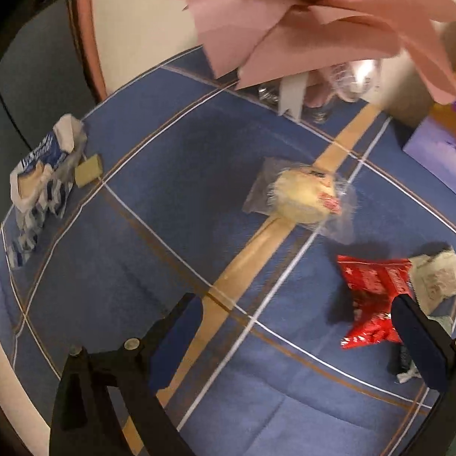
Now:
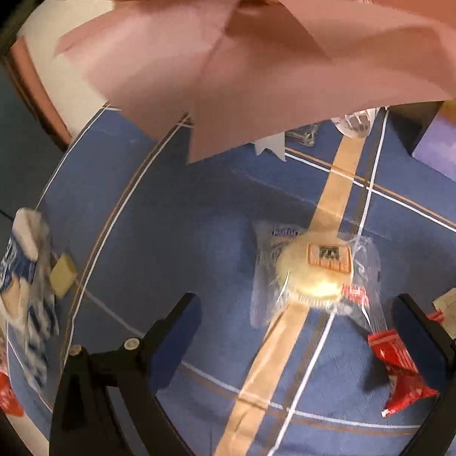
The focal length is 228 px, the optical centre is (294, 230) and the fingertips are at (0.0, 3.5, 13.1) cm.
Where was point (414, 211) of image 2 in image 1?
[396, 187]
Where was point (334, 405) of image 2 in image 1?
[296, 327]
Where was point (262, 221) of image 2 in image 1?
[271, 157]
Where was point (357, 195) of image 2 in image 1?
[350, 162]
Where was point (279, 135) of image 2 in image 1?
[298, 103]
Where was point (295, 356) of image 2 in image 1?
[270, 265]
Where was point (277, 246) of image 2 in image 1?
[278, 173]
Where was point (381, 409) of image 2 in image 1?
[342, 340]
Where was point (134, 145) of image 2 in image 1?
[181, 95]
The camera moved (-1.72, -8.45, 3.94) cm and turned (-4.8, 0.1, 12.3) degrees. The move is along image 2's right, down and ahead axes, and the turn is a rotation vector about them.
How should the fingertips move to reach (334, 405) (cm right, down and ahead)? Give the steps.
In image 1: (296, 327)
Lens distortion: too large to triangulate
Estimated depth ≈ 15.1 cm
Right of the camera ≈ 3.4 cm
Down from the camera ≈ 15.0 cm
From the fingertips = (right, down, depth) - fingertips = (3.4, 15.0, 15.1) - (0.0, 3.5, 13.1) = (3.4, 11.5, 2.0) cm
Between the fingers? no
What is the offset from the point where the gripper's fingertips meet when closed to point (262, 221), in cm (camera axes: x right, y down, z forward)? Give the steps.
In image 1: (271, 157)
Lens distortion: small
Without the rotation = (271, 157) rotated by (4.8, -0.1, -12.3) degrees = (252, 142)
Disparity in y = 142 - 221 = -79 px
Pixels from centre = 142 - 230 = -88 px
Depth = (focal length * move down - pixels from centre * move ahead) / disparity = (228 * (-8.45) - (-88) * 3.94) / (-79) = (-1926.6 - (-346.72)) / (-79) = -1579.88 / (-79) = 20.0 cm
Right of the camera = (x - centre x) * depth / focal length = (262 - 294) * 20.0 / 228 = -2.8 cm
Down from the camera = (y - centre y) * depth / focal length = (221 - 230) * 20.0 / 228 = -0.8 cm
From the fingertips = (right, down, depth) - fingertips = (-2.8, -0.8, 20.0) - (0.0, 3.5, 13.1) = (-2.8, -4.3, 6.9) cm
Between the fingers? no
